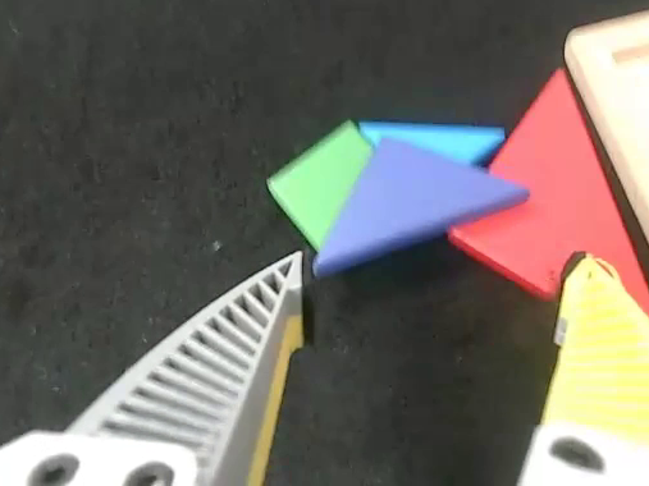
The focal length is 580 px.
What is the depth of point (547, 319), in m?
0.165
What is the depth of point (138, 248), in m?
0.195
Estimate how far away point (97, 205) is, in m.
0.205
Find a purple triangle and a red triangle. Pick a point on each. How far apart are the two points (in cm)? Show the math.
Purple triangle: at (408, 198), depth ≈ 16.9 cm
Red triangle: at (562, 211), depth ≈ 17.2 cm
Difference across the image ≈ 4.6 cm
Depth difference = 17.2 - 16.9 = 0.3 cm
Straight-line distance = √(difference across the image² + depth difference²) = √(4.6² + 0.3²) = 4.6 cm
